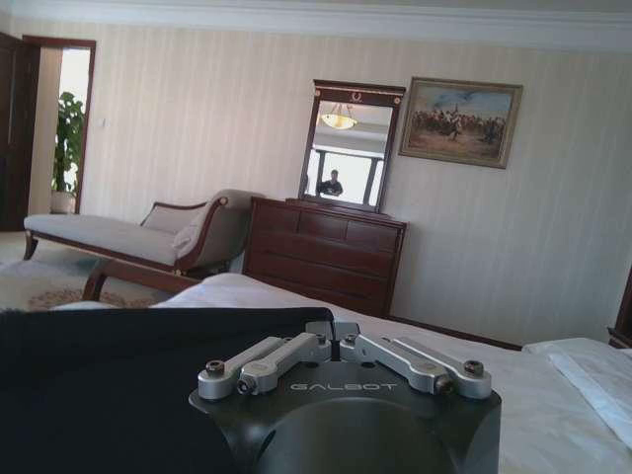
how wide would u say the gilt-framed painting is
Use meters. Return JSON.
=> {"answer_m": 0.80}
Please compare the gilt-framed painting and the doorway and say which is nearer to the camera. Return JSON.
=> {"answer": "gilt-framed painting"}
